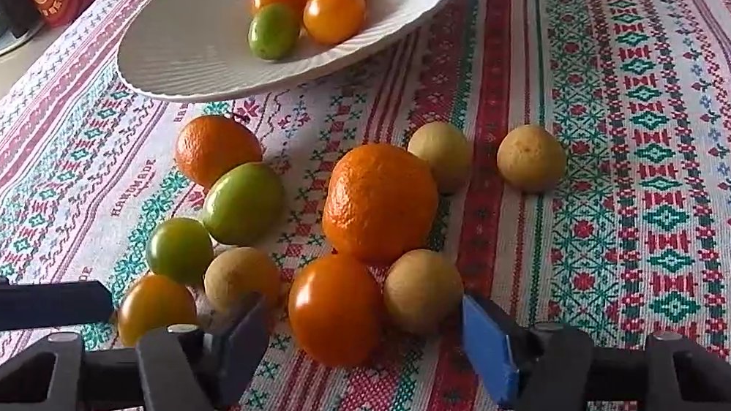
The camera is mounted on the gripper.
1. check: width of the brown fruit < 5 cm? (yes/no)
Yes
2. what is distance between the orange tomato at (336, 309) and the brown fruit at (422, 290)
2.6 cm
